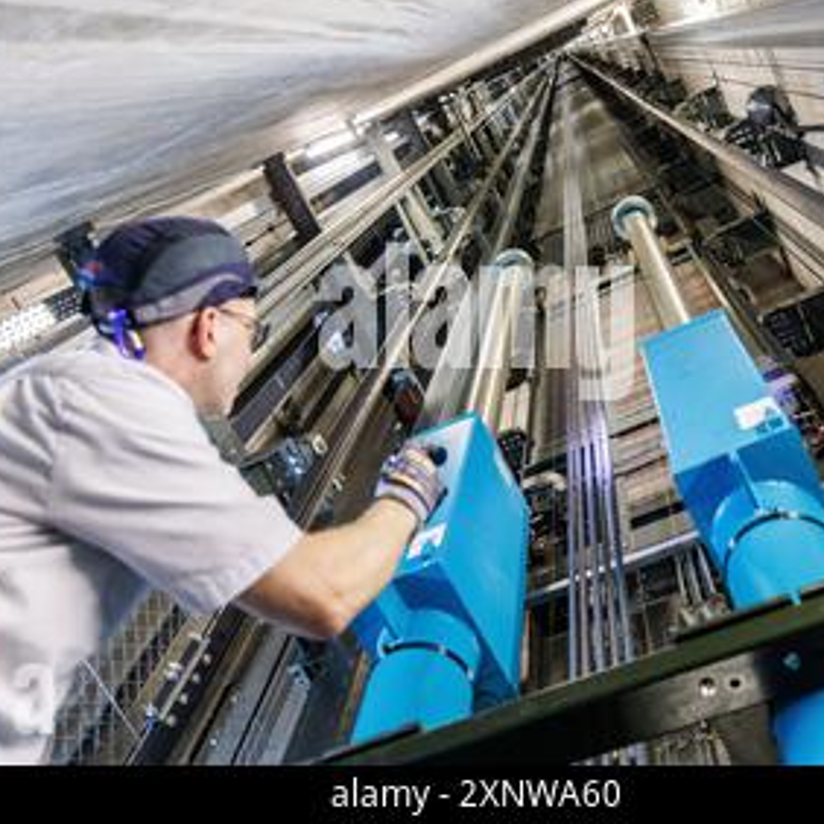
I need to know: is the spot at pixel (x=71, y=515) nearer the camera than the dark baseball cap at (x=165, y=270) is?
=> Yes
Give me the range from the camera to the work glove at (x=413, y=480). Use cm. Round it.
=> 139 centimeters, roughly.
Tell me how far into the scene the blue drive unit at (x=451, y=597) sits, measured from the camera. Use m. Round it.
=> Estimated at 1.41 meters.
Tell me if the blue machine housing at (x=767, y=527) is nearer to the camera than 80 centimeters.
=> No
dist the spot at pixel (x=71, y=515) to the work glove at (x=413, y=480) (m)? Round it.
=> Just about 0.50 meters.
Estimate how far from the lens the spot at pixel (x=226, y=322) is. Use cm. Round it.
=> I'd estimate 131 centimeters.
